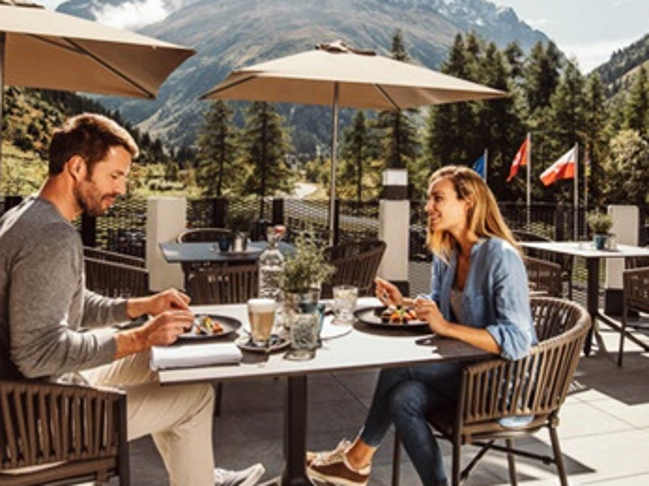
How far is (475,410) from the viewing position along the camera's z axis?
8.19 ft

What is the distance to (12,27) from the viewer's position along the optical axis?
3.20 metres

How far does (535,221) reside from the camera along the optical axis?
10.2m

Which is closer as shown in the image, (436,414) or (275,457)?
(436,414)

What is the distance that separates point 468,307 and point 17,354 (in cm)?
164

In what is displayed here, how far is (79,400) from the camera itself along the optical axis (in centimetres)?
208

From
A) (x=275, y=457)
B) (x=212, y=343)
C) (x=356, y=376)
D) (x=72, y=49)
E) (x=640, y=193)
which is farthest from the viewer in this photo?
(x=640, y=193)

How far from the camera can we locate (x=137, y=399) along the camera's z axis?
232 cm

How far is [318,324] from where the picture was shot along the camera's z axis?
2.36 m

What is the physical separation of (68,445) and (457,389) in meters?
1.38

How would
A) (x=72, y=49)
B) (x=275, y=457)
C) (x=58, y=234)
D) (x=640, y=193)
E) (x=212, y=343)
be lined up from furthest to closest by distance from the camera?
(x=640, y=193) > (x=72, y=49) > (x=275, y=457) > (x=212, y=343) > (x=58, y=234)

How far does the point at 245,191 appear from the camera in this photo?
1894 inches

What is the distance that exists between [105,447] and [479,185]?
176 centimetres

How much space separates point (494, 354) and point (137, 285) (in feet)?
8.55

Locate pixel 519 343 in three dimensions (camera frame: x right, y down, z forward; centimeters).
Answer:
(71, 36, 248)

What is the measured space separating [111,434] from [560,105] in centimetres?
5250

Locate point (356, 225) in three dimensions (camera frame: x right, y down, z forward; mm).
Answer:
(496, -291, 10465)

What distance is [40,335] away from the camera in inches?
80.2

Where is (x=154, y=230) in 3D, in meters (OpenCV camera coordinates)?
(-1.74, -0.14, 7.00)

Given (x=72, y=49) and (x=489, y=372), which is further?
(x=72, y=49)

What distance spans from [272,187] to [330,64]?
43.2 metres

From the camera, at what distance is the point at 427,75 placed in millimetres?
5036

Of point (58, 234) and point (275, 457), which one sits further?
point (275, 457)
